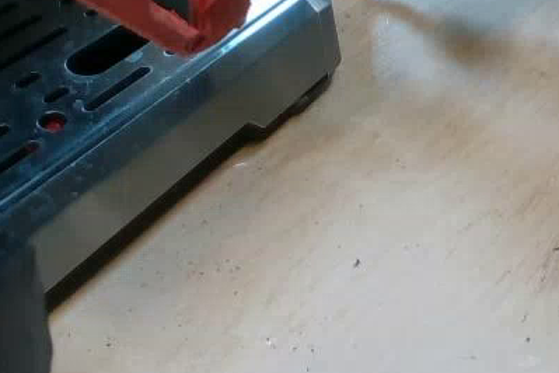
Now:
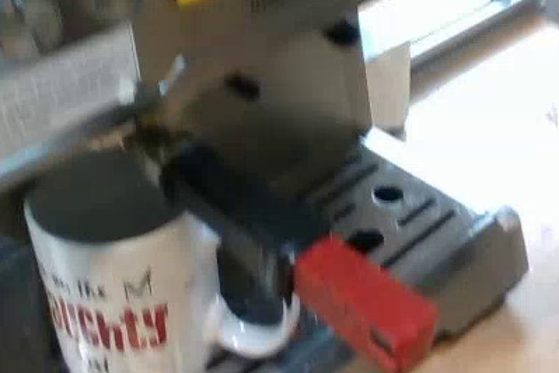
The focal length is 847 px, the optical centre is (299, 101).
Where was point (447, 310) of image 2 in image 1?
[252, 102]
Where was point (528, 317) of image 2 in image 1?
[342, 114]
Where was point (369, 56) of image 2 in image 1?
out of view
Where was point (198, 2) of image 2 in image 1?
out of view
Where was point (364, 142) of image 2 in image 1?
out of view
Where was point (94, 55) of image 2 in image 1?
out of view
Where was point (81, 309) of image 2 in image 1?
out of view
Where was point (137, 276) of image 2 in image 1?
out of view
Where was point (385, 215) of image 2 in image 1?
out of view
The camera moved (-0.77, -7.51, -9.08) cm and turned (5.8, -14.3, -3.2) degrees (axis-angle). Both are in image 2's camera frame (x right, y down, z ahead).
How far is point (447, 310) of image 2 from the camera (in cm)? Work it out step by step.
Match in image 1: (252, 102)
Lens distortion: small
With the camera's turn undone = (252, 102) rotated by (-5.8, 14.3, 3.2) degrees = (463, 193)
Disparity in y = 193 - 310 = -117 px
Pixels from centre = 193 - 101 = 92 px
Depth = (focal length * move down - pixels from centre * move ahead) / disparity = (847 * (-7.51) - 92 * (-9.08)) / (-117) = (-6360.97 - (-835.36)) / (-117) = -5525.61 / (-117) = 47.2 cm
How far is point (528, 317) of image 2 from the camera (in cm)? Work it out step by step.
Match in image 1: (342, 114)
Lens distortion: small
With the camera's turn undone = (342, 114) rotated by (-5.8, 14.3, 3.2) degrees = (559, 212)
Disparity in y = 212 - 317 = -105 px
Pixels from centre = 212 - 101 = 111 px
Depth = (focal length * move down - pixels from centre * move ahead) / disparity = (847 * (-7.51) - 111 * (-9.08)) / (-105) = (-6360.97 - (-1007.88)) / (-105) = -5353.09 / (-105) = 51.0 cm
